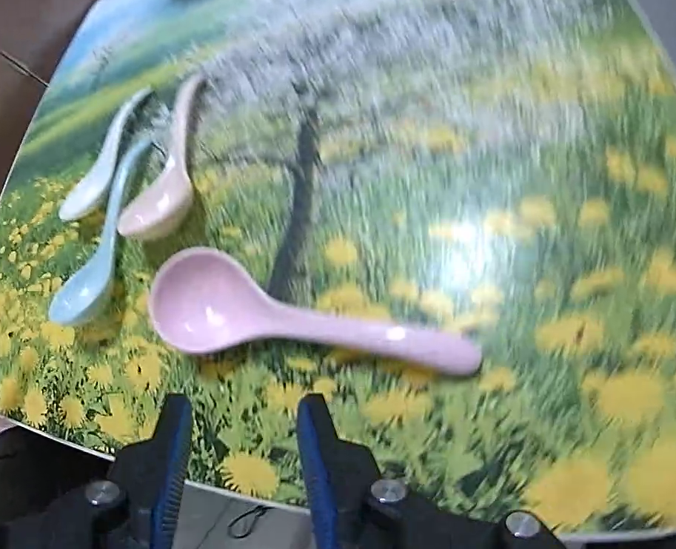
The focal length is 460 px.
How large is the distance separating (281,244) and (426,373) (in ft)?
0.309

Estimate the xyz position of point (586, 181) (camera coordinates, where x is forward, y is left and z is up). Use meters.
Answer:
(0.169, -0.107, 0.038)

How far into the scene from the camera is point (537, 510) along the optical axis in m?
0.135

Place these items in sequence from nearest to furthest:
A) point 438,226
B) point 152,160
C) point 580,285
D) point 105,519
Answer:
point 105,519, point 580,285, point 438,226, point 152,160

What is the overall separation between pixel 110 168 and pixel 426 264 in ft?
0.785

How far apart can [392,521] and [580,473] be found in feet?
0.335

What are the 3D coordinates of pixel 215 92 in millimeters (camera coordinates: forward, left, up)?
(289, 81, 127)

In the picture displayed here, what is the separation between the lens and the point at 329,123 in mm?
235

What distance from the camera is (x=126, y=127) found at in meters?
0.323

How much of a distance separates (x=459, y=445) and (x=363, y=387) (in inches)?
1.81

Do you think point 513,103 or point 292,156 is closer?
point 513,103

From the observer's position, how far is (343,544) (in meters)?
0.071

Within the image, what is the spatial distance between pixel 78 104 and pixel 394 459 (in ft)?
1.436

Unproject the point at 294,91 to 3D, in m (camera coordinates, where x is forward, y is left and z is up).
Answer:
(0.256, 0.023, 0.109)

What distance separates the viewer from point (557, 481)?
0.136m

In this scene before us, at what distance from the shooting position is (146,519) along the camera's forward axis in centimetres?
6.9

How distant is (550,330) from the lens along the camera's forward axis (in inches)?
6.18

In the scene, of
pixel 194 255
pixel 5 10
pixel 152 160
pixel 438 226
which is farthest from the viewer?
pixel 5 10

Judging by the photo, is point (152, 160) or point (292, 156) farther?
point (152, 160)

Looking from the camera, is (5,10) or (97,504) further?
(5,10)

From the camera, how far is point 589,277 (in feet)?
0.515

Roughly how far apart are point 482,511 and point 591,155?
14.9 cm

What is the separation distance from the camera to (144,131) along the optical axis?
12.18 inches
